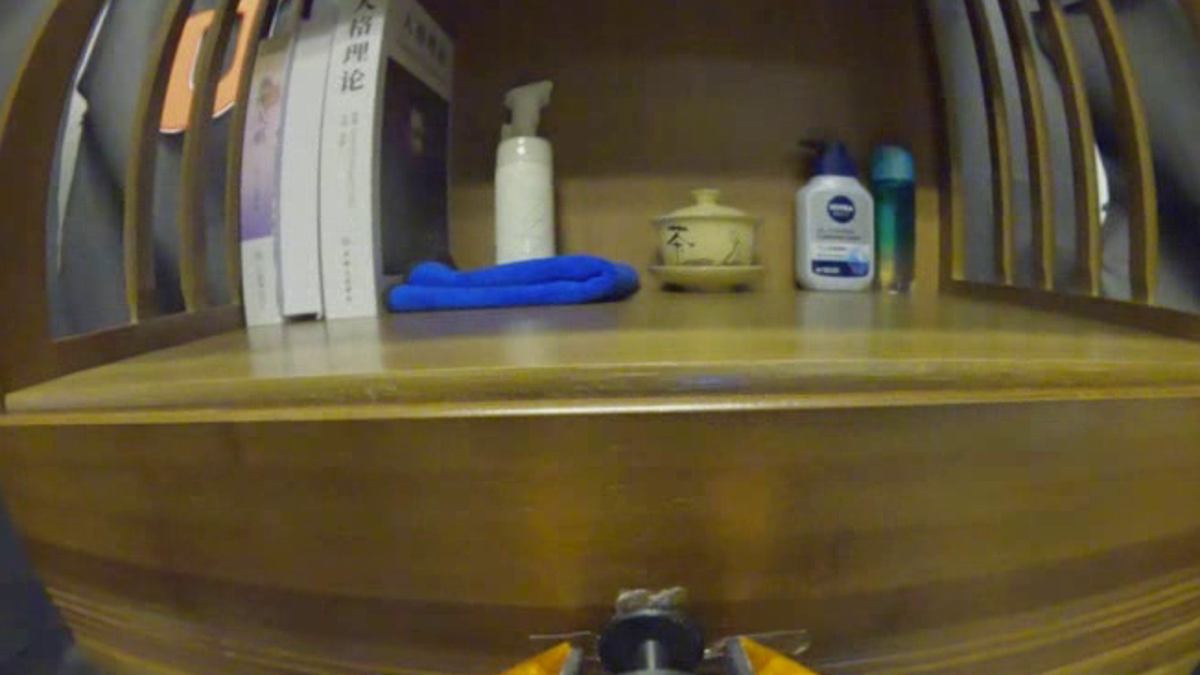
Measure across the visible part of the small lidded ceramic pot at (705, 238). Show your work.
True size ≈ 7.1 cm
Opposite edges: (657, 239), (756, 239)
Size in pixels = 756 - 657 = 99 px
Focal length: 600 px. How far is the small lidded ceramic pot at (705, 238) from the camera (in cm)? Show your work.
Distance = focal length * true size / size in pixels = 600 * 7.1 / 99 = 43.0 cm
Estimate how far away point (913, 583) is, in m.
0.143
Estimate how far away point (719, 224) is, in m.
0.394
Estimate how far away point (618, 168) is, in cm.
45.2
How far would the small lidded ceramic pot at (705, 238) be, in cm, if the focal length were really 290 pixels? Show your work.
Distance = focal length * true size / size in pixels = 290 * 7.1 / 99 = 20.8 cm
